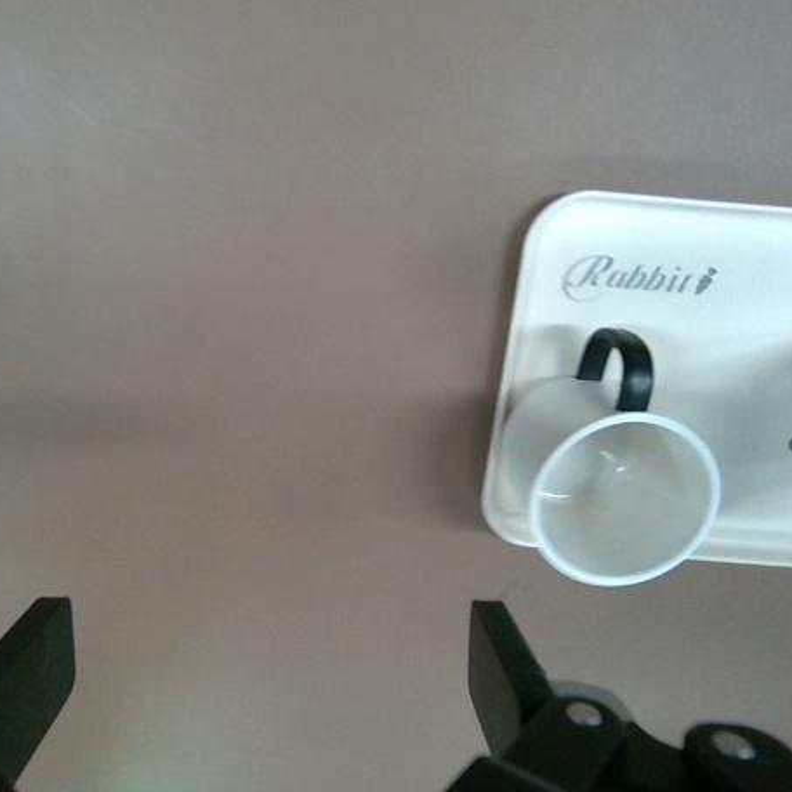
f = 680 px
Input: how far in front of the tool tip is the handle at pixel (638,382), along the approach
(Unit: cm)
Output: 17.2 centimeters.
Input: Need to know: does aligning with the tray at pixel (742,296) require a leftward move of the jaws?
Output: No.
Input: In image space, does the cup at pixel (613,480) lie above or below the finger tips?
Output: Above.
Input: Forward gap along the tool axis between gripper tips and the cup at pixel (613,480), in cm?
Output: 26.1 centimeters.
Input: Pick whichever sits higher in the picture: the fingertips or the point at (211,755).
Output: The fingertips.
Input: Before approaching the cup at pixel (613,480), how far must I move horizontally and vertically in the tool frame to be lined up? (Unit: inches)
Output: Right 7.9 inches / down 0.9 inches.
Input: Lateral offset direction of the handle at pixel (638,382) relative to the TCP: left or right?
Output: Right.
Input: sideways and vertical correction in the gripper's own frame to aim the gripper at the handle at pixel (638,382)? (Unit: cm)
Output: Right 17.1 centimeters / up 4.7 centimeters.
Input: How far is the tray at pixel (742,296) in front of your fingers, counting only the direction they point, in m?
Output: 0.238 meters.
